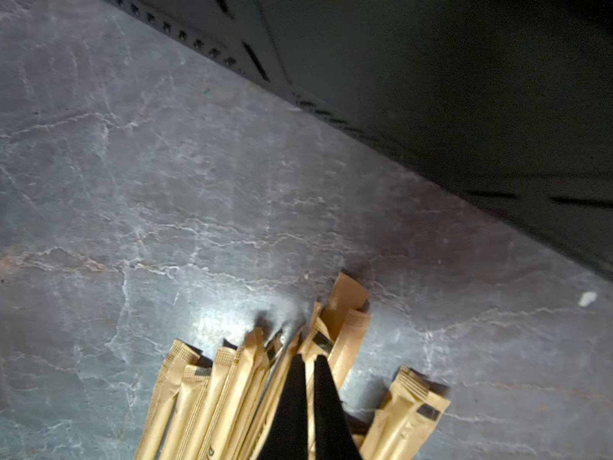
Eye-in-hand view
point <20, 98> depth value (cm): 12
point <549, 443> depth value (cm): 12
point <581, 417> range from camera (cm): 12
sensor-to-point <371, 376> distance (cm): 12
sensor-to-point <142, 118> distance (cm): 11
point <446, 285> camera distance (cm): 11
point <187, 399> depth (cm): 13
